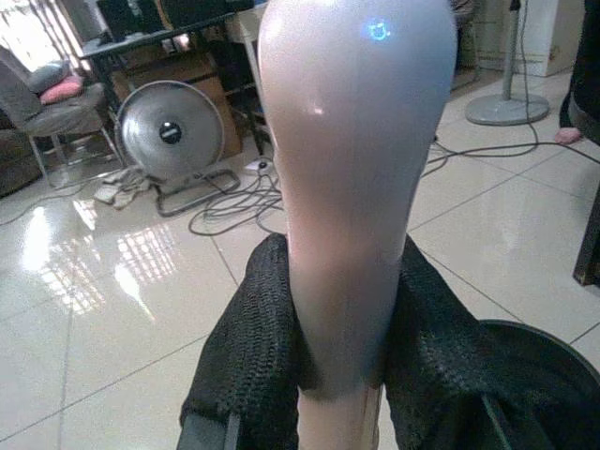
Query: When you look at this photo, can you tell me which of the two, the point at column 575, row 404 or the point at column 345, row 389, is positioned farther away from the camera that took it?
(A) the point at column 575, row 404
(B) the point at column 345, row 389
Result: A
Query: how far away is the point at column 521, row 306 from the camera in this shot
(A) 0.887 m
(B) 0.421 m
Result: A
Query: The point at column 142, row 241 or the point at column 581, row 272, farther from camera?
(A) the point at column 581, row 272
(B) the point at column 142, row 241
Result: B
Query: What is the direct line distance between the point at column 575, row 404 and the point at column 142, row 241?
(A) 0.604 m
(B) 0.919 m
(C) 1.399 m
Result: C
